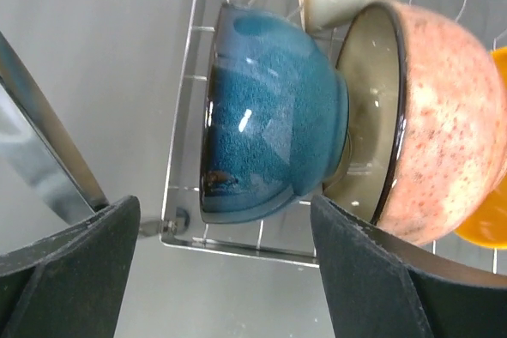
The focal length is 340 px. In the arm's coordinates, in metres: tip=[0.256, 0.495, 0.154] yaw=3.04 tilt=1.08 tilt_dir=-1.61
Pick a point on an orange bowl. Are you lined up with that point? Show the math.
Orange bowl: at (485, 227)
Spot straight below the gripper: (224, 199)
Gap right in the picture ≈ 0.138 m
Gap up in the picture ≈ -0.014 m
Picture right, in the arm's axes = (cos(yaw), sin(yaw)) = (cos(3.04), sin(3.04)) = (-0.995, 0.101)
Picture up, in the arm's axes = (-sin(yaw), cos(yaw)) = (-0.101, -0.995)
Move = gap right × picture right + gap up × picture up = 0.138 × (-0.995, 0.101) + (-0.014) × (-0.101, -0.995) = (-0.136, 0.028) m
Goal = tip + move = (0.256, 0.495) + (-0.136, 0.028) = (0.120, 0.523) m
Length of the move = √((-0.136)² + 0.028²) = 0.139 m
Lined up (within 0.02 m)? 0.139 ≥ 0.02, so no
